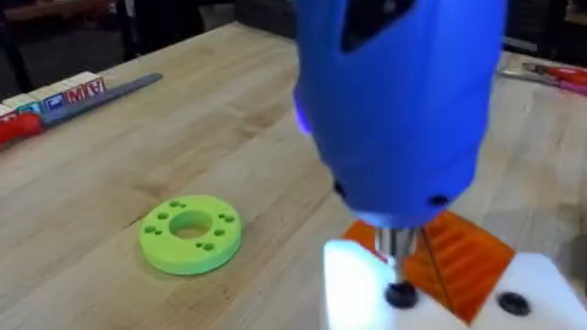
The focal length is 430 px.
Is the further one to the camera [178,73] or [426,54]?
[178,73]

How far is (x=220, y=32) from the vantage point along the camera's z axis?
882 mm

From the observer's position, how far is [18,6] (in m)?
1.317

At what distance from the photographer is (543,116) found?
2.064 ft

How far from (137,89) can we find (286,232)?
1.232 ft

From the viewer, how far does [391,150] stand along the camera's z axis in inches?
4.78

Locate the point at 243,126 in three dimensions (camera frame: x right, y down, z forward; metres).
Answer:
(-0.065, -0.050, 0.576)

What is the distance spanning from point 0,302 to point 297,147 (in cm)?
33.3

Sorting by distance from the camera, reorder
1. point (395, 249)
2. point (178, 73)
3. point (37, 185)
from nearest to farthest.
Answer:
1. point (395, 249)
2. point (37, 185)
3. point (178, 73)

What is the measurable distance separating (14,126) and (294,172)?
0.332 metres

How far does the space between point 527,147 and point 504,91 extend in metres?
0.175

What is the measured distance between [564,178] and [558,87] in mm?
287

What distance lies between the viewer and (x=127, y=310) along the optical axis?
33.5cm

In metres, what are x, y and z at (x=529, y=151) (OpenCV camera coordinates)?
(0.300, -0.017, 0.546)

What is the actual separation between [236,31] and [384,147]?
820 millimetres

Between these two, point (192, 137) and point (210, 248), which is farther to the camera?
point (192, 137)

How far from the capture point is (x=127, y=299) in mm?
343

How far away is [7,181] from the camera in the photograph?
1.528 ft

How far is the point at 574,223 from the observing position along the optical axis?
435 mm

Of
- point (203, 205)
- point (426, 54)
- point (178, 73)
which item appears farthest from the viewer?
point (178, 73)

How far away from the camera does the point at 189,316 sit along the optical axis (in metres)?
0.332

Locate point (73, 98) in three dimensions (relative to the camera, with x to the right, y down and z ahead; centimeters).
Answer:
(-29.2, -8.8, 59.1)
